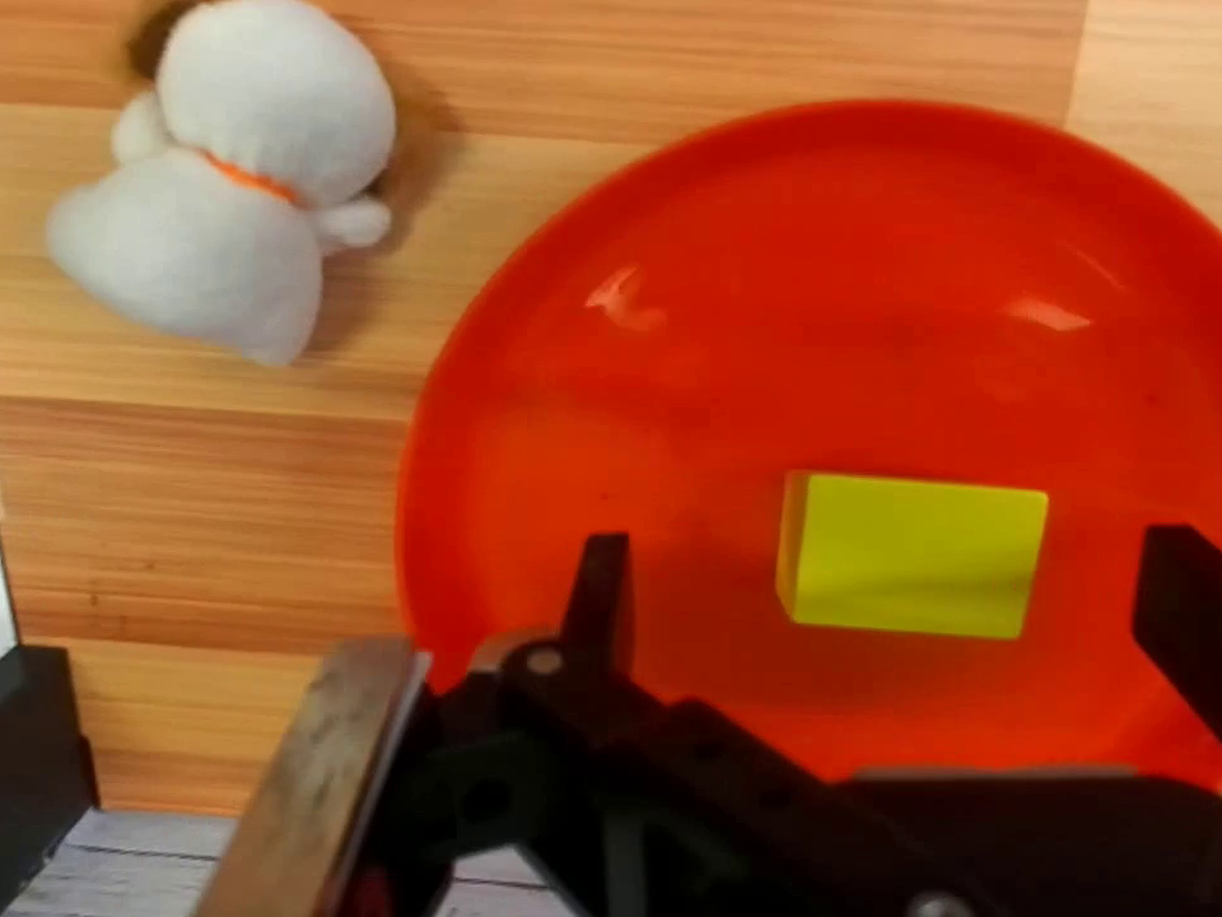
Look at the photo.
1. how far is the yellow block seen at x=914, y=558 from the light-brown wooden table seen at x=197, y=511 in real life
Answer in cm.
Approximately 16 centimeters
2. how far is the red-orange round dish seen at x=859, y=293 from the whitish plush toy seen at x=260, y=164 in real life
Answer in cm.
Approximately 11 centimeters
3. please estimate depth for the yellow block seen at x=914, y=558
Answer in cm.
Approximately 20 centimeters
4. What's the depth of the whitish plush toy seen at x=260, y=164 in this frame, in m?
Approximately 0.17 meters
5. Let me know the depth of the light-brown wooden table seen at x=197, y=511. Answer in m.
Approximately 0.22 meters
